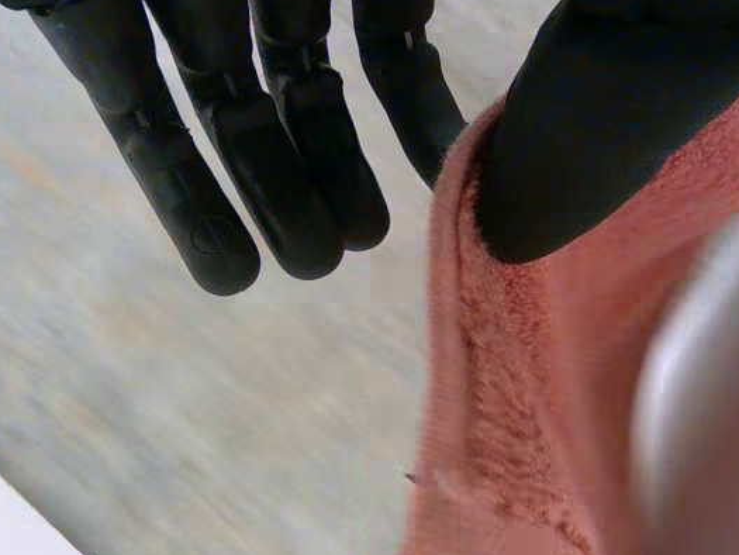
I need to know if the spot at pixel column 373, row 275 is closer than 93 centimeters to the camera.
Yes.
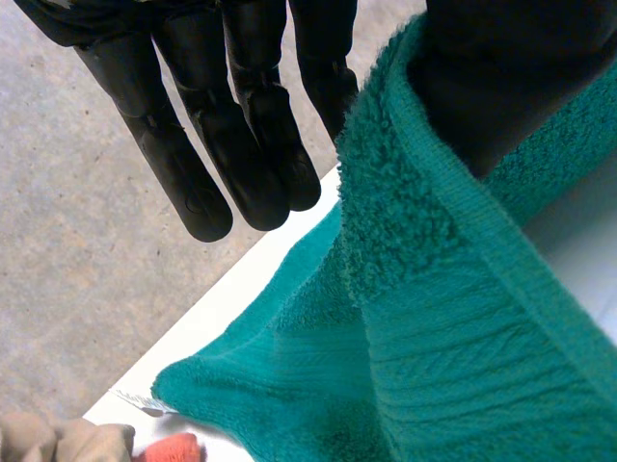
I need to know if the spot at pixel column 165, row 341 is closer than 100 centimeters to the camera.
Yes.
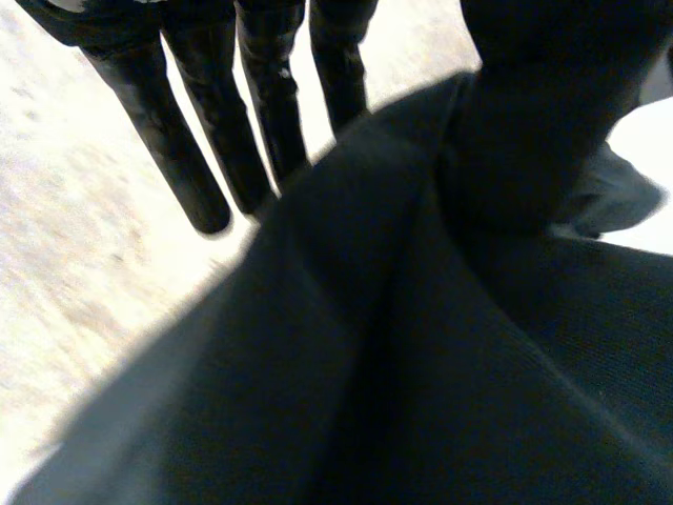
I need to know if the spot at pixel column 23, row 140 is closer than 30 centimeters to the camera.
No.
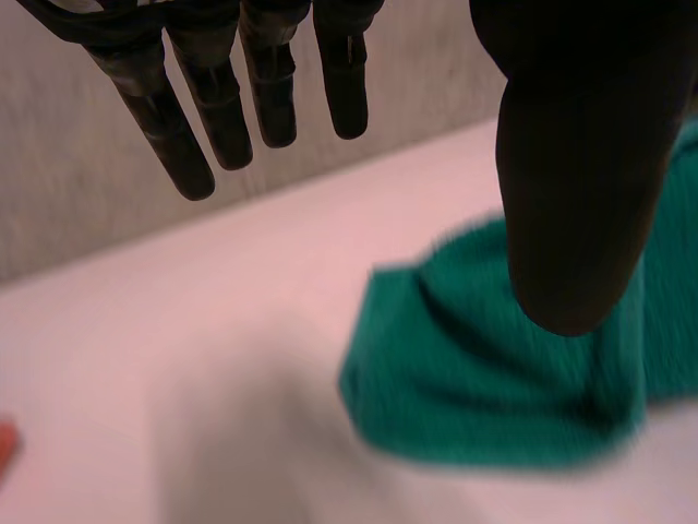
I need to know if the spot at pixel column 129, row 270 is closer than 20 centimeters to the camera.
No.
